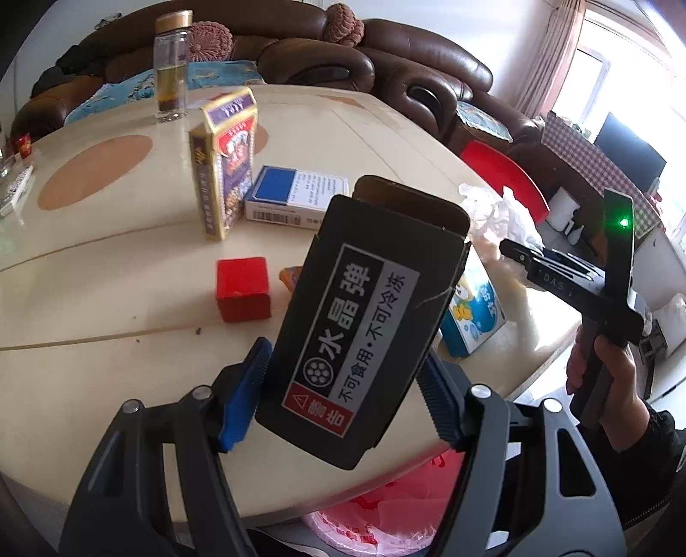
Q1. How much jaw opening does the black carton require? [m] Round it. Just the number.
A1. 0.05

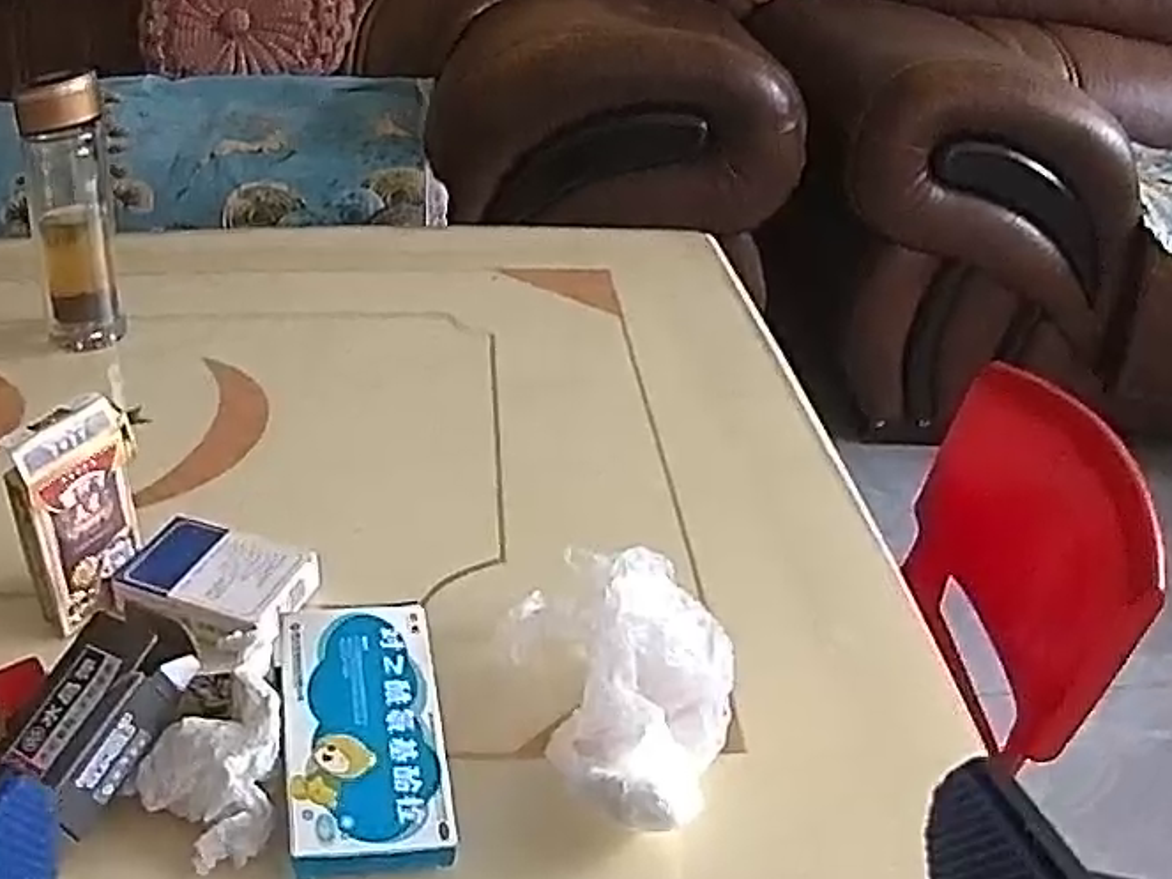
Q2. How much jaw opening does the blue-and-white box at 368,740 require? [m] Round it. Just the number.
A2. 0.06

